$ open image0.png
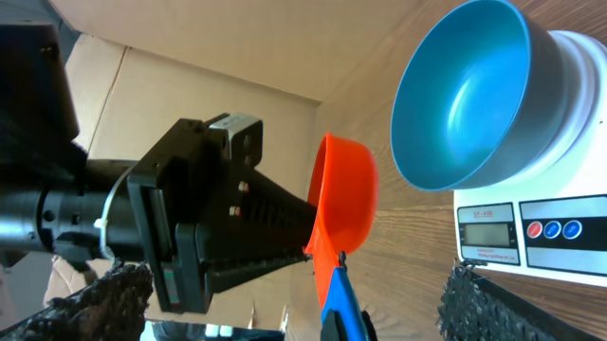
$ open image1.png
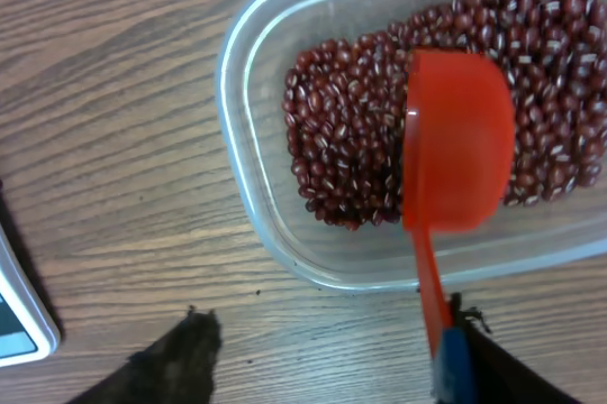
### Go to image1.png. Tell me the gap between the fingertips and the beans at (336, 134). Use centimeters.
9.8

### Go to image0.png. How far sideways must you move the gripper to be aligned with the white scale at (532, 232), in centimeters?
right: 19.5

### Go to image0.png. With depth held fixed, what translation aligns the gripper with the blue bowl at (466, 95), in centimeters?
right: 17.4; up: 0.7

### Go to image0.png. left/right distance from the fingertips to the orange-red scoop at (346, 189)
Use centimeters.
right: 2.0

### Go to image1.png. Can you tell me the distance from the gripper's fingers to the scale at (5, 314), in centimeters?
24.3

